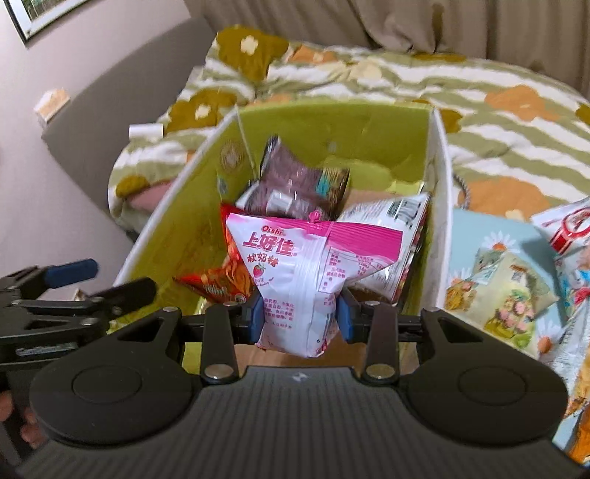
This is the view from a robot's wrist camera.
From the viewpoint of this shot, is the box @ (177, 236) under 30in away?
Yep
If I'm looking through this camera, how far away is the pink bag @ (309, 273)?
About 4.9in
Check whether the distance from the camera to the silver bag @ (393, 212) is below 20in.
Yep
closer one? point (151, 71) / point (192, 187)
Point (192, 187)
